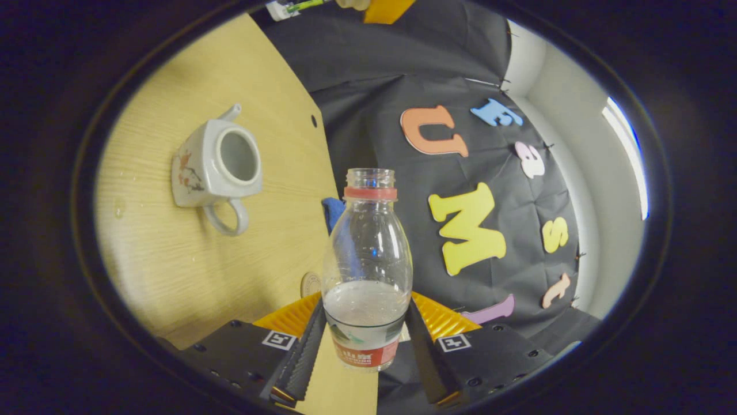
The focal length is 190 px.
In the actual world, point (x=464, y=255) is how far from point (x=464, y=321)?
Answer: 67.0 centimetres
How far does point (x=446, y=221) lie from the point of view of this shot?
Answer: 68.7 centimetres
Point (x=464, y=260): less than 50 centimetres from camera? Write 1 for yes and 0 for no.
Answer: 0
